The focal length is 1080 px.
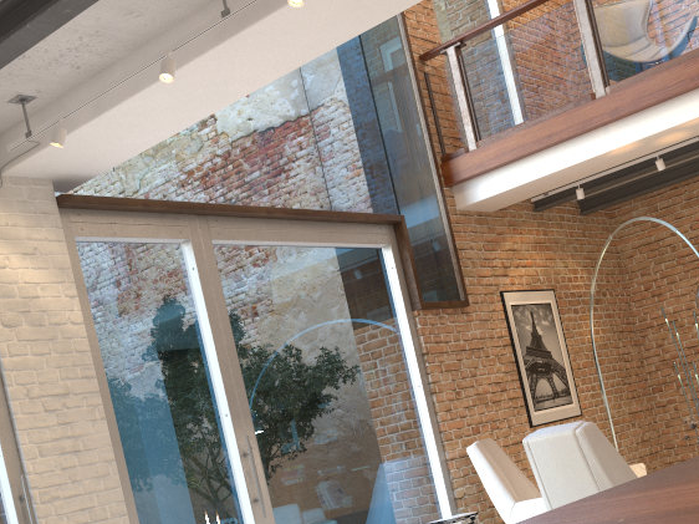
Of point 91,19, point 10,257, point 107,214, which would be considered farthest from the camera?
point 107,214

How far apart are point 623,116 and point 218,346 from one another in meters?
3.50

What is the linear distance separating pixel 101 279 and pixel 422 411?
9.37 ft

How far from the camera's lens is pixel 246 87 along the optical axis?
533 cm

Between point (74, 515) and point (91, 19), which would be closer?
point (91, 19)

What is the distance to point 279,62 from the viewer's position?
16.8 feet

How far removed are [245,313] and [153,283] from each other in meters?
0.72

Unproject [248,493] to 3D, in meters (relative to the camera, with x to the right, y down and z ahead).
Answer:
(-0.61, 1.38, 6.44)

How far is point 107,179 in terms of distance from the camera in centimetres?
712

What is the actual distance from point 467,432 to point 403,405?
26.2 inches

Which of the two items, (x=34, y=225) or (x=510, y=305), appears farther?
(x=510, y=305)

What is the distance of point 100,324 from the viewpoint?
6092mm

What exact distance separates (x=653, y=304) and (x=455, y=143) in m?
3.24

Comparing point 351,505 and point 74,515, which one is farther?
point 351,505

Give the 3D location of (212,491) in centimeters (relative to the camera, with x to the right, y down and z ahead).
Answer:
(-81, 134, 632)

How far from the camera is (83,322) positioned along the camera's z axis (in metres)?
5.89

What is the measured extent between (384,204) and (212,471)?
2.86 meters

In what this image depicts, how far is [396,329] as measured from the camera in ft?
26.6

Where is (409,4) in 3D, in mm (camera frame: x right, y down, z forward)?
(259, -1059, 4787)

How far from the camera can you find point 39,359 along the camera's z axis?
5614 millimetres

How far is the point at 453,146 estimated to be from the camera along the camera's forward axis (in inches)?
356

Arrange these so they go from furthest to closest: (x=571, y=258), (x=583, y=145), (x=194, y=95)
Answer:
(x=571, y=258)
(x=583, y=145)
(x=194, y=95)

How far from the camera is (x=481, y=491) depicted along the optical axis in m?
8.21
